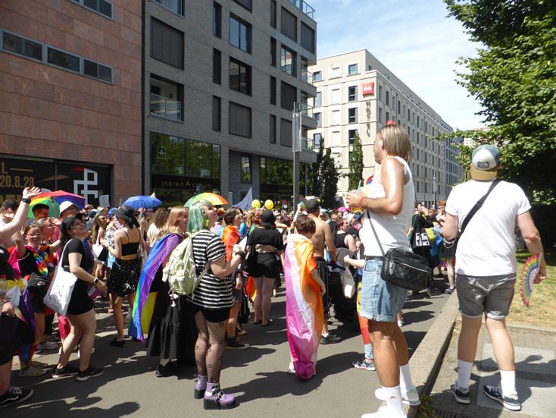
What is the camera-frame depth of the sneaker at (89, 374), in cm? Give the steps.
Opposite edges: (76, 378), (102, 368)
Physical size across the line of sight ~ 28.2 cm
Size in pixels = sqrt((102 - 76)**2 + (378 - 368)**2) = 28 px
Focal length ~ 390 px
Distance = focal length * physical size / size in pixels = 390 * 28.2 / 28 = 392.8 cm
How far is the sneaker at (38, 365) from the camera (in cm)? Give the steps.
Opposite edges: (29, 363), (48, 366)
Physical size across the line of sight ~ 19.5 cm
Size in pixels = sqrt((48 - 29)**2 + (366 - 363)**2) = 19 px
Distance = focal length * physical size / size in pixels = 390 * 19.5 / 19 = 400.3 cm
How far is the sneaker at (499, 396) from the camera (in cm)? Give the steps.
Opposite edges: (483, 387), (521, 407)
Physical size across the line of sight ~ 30.7 cm
Size in pixels = sqrt((521 - 483)**2 + (407 - 387)**2) = 43 px
Distance = focal length * physical size / size in pixels = 390 * 30.7 / 43 = 278.4 cm
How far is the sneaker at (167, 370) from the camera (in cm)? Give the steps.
Opposite edges: (155, 372), (176, 367)
Physical size across the line of sight ~ 21.8 cm
Size in pixels = sqrt((176 - 155)**2 + (372 - 367)**2) = 22 px
Distance = focal length * physical size / size in pixels = 390 * 21.8 / 22 = 386.5 cm
